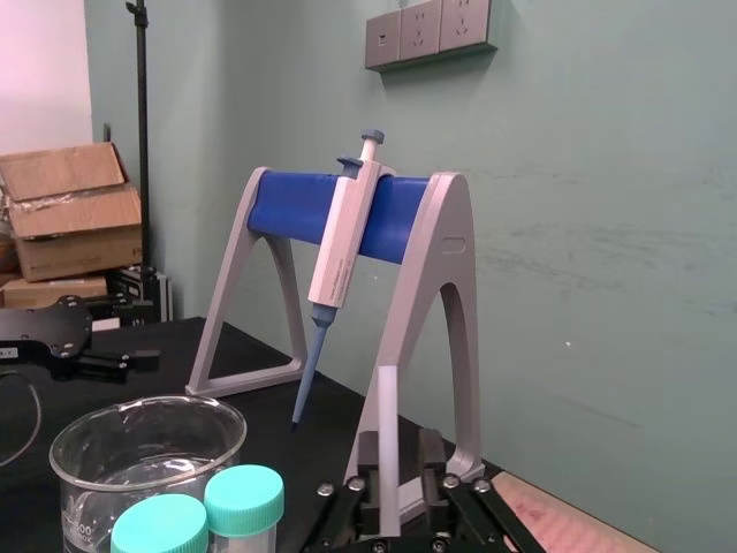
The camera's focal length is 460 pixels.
depth of the spot at (x=287, y=336)
Report lengths in feet.
3.8
Estimate how far from the lens the spot at (x=40, y=209) is. Report lengths in feet.
5.0
Estimate depth: the spot at (x=378, y=16). Report lengths in feet.
2.7
